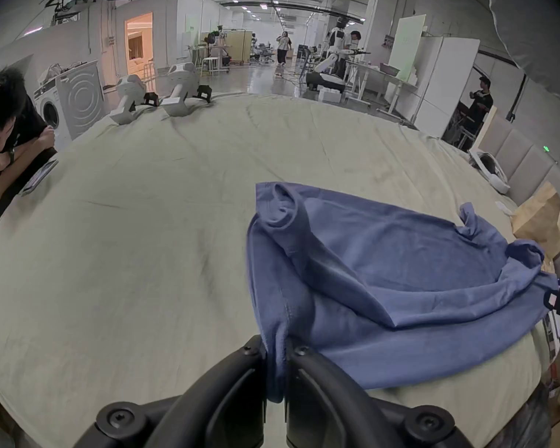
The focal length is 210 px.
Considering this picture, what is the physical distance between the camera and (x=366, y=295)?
0.574 ft

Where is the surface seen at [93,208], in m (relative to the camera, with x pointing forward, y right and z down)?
(0.265, -0.316, -0.037)

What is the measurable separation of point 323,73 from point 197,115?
3532 mm

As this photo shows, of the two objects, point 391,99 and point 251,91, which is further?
point 391,99

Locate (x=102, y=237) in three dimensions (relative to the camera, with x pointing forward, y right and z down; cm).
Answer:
(23.0, -25.3, 1.2)

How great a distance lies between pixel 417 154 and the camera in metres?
0.600

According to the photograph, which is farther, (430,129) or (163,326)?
(430,129)

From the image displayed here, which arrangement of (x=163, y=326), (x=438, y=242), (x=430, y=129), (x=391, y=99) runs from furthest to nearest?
(x=391, y=99) → (x=430, y=129) → (x=438, y=242) → (x=163, y=326)

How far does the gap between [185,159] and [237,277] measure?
0.279 m

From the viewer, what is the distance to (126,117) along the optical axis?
1.777ft

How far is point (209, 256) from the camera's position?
9.23 inches

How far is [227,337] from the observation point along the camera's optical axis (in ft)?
0.576

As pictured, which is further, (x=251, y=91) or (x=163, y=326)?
(x=251, y=91)

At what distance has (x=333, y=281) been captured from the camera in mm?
174

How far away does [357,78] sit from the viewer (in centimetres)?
330.6

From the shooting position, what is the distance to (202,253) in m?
0.236

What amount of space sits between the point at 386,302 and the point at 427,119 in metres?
3.462

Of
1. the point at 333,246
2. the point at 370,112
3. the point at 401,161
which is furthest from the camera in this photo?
the point at 370,112

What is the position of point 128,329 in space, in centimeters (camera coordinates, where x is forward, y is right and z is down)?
(16.0, -15.8, 10.4)

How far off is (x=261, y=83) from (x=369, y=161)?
400.8 cm

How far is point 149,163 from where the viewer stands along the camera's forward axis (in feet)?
1.187

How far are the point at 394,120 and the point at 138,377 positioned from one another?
13.049 feet

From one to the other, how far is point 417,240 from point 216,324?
0.953 ft
